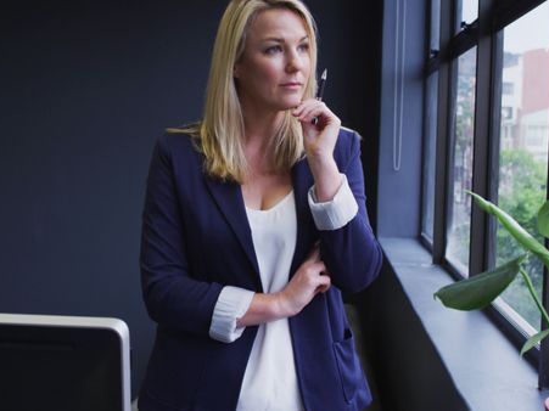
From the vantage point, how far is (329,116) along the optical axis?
1455mm

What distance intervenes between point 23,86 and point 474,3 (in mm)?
2720

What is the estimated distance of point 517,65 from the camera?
88.9 inches

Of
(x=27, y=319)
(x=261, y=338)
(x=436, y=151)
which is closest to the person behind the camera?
(x=27, y=319)

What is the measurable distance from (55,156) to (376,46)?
189 cm

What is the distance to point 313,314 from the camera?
142cm

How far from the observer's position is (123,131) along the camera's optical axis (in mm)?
4547

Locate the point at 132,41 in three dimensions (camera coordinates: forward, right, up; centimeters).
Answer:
(450, -79, 91)

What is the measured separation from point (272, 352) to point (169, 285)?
21 cm

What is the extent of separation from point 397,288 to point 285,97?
170 centimetres

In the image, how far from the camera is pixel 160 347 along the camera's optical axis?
1439 millimetres

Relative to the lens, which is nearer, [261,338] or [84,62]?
[261,338]

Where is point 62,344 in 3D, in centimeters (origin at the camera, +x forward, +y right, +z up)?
(70, -18, -12)

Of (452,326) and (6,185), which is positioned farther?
(6,185)

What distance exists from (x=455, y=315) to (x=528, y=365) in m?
0.51

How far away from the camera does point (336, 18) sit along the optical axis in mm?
4354

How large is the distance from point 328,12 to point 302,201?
311 cm

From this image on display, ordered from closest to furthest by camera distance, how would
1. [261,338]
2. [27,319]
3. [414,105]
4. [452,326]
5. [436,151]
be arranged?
[27,319]
[261,338]
[452,326]
[436,151]
[414,105]

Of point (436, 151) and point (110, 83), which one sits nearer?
point (436, 151)

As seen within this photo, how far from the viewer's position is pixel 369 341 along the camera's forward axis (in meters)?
3.97

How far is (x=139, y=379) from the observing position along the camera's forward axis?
453 centimetres

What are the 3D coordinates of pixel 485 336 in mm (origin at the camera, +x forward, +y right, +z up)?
(2134, 545, -339)

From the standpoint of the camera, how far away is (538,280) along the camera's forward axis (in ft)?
6.25
